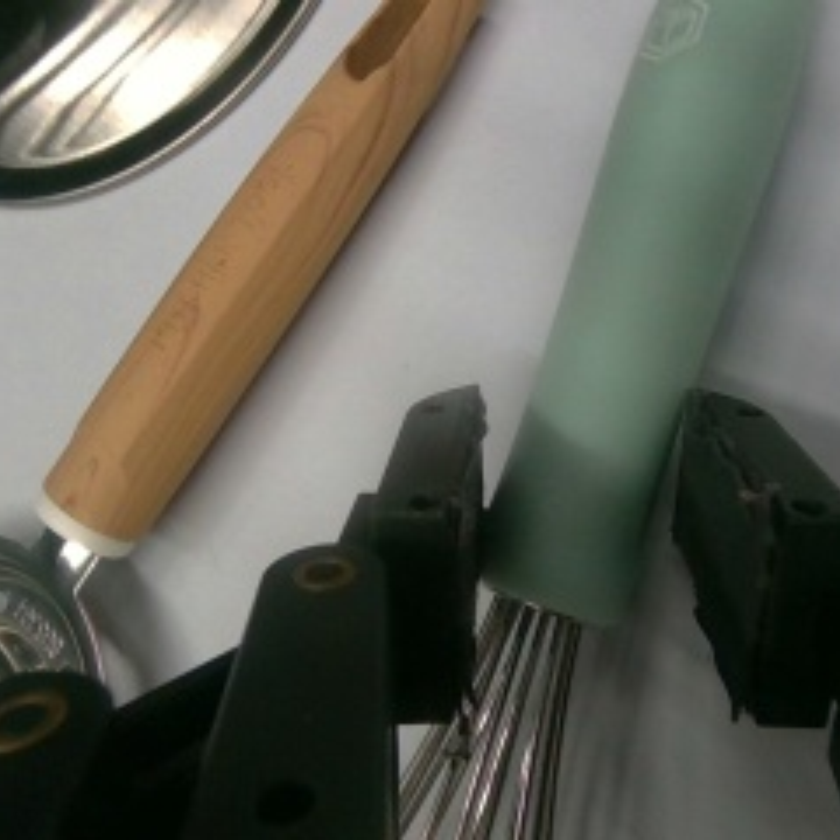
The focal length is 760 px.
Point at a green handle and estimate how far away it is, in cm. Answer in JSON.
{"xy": [712, 85], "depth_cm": 11.0}
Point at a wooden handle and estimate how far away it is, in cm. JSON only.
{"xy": [243, 288], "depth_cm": 12.9}
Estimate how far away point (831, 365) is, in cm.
11.4
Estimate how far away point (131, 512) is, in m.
0.130
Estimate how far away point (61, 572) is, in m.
0.136
